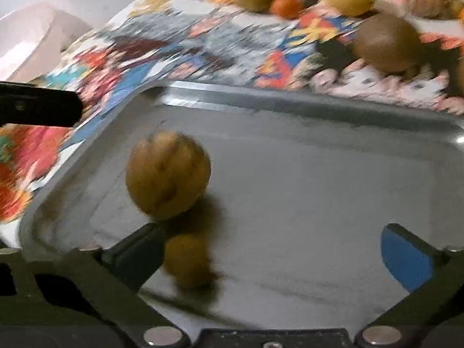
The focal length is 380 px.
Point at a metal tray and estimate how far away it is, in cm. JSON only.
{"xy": [312, 174], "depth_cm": 25.1}
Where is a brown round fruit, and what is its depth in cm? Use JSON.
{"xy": [167, 174], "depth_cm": 20.8}
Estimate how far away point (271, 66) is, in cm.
35.2
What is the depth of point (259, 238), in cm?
21.8
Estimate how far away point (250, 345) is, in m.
0.05
